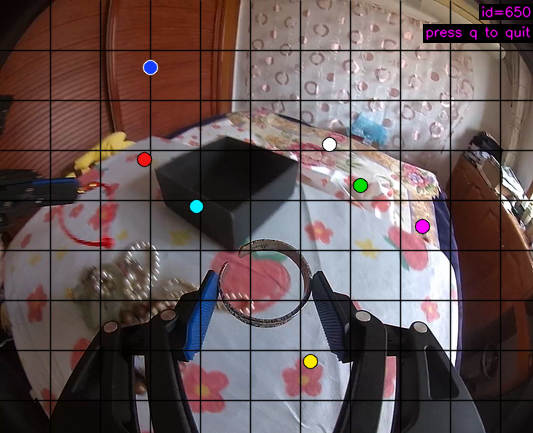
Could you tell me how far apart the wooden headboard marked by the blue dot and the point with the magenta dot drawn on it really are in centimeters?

Around 142.5 cm.

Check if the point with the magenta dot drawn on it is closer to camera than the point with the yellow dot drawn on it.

No.

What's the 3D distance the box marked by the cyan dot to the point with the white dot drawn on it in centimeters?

Around 112.1 cm.

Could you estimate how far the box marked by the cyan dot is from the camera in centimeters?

Around 19.6 cm.

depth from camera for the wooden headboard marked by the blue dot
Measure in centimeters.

Around 63.1 cm.

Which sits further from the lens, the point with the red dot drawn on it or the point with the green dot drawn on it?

The point with the green dot drawn on it.

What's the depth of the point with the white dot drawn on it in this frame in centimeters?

Around 111.4 cm.

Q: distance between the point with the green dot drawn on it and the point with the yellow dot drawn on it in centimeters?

Around 81.3 cm.

